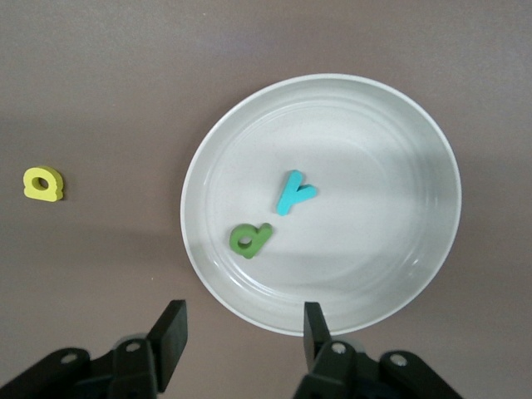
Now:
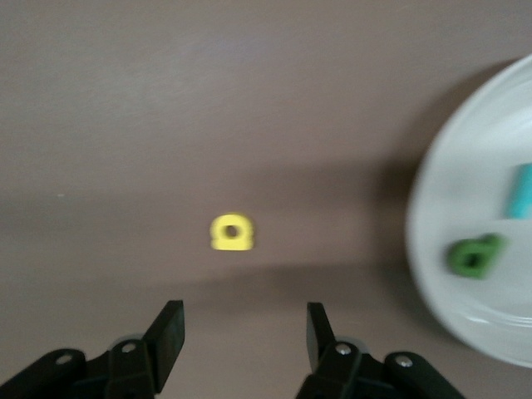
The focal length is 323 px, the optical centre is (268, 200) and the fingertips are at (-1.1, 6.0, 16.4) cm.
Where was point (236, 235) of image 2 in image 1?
[46, 187]
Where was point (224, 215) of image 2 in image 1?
[35, 167]
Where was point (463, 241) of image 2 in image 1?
[244, 225]
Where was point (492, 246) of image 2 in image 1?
[261, 233]
